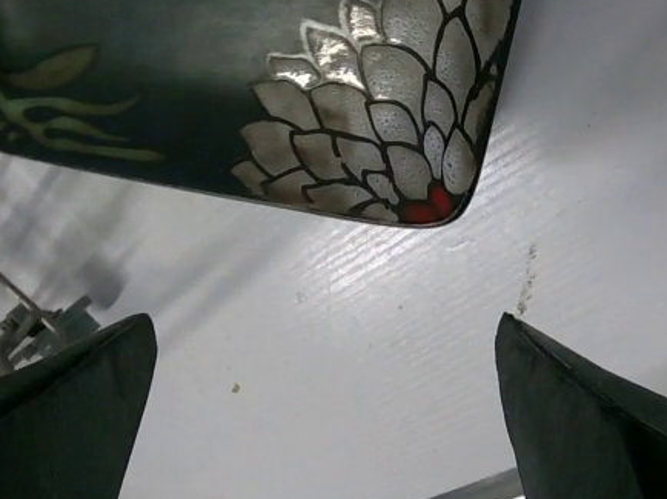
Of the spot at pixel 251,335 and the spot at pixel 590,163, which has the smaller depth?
The spot at pixel 590,163, it seems.
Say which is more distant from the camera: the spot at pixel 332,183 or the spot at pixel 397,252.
The spot at pixel 397,252 lies farther out.
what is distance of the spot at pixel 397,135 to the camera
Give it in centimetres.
Around 17.8 centimeters.
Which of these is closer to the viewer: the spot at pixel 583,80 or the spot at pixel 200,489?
the spot at pixel 583,80
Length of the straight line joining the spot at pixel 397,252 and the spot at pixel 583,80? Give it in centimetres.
It comes to 8.4 centimeters.
